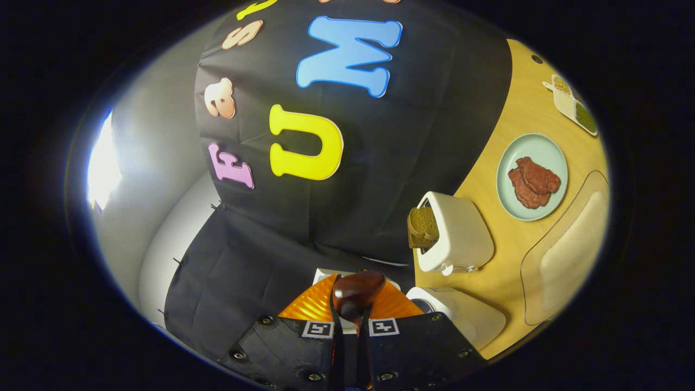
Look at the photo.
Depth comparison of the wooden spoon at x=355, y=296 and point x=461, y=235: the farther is point x=461, y=235.
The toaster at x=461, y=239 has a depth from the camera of 0.31 metres.
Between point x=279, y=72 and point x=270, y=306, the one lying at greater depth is point x=270, y=306.
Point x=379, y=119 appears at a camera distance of 0.46 metres.
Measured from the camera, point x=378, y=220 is 0.72 metres away.
